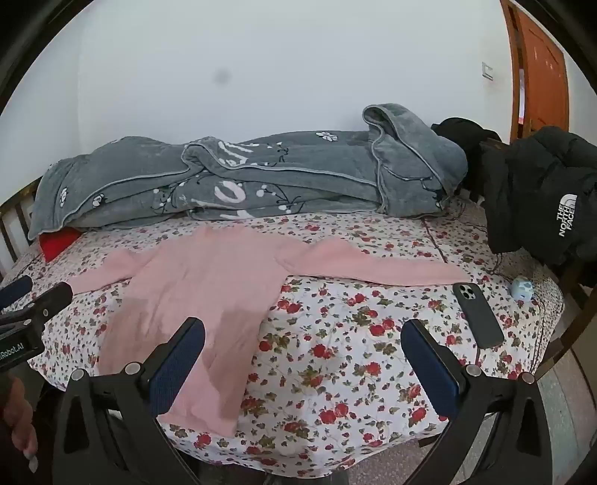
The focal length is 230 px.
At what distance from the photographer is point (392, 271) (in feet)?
1.452

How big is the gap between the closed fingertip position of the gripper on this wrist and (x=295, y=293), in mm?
274

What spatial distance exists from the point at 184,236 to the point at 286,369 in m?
0.478

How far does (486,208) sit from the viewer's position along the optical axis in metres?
0.383

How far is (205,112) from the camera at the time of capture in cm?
78.6

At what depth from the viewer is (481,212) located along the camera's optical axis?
2.020 ft

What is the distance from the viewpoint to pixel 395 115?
609 millimetres

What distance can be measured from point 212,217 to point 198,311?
39.2cm

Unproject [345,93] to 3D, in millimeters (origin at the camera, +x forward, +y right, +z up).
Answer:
(786, 178, 671)

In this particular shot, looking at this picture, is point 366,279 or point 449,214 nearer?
point 366,279

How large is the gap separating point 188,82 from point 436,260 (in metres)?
1.128

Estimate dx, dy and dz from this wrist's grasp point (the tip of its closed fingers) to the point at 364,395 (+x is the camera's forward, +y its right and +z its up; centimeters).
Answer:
(13.1, 8.1, -15.4)

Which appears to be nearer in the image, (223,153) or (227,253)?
(227,253)

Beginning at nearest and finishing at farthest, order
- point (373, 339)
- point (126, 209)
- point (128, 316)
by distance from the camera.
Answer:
point (373, 339) < point (128, 316) < point (126, 209)

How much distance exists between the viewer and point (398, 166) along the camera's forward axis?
61.1cm

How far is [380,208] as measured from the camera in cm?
67.5

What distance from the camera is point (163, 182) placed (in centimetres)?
63.0

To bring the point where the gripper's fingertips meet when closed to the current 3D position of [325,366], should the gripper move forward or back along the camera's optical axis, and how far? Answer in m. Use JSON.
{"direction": "forward", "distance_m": 0.161}

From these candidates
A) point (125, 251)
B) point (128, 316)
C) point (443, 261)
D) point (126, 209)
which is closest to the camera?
point (128, 316)

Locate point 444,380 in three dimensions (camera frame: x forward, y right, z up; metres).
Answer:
(0.064, 0.052, -0.047)

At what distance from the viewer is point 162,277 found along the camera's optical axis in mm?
446

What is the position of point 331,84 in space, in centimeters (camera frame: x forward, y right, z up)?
(76.1, 11.7, 70.3)

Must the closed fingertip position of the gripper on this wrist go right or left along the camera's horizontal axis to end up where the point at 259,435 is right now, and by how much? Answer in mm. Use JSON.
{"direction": "left", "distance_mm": 58}

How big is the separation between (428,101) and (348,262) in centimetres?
93.8

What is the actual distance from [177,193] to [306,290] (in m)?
0.529

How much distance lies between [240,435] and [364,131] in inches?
40.79

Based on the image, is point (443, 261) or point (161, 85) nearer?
point (443, 261)
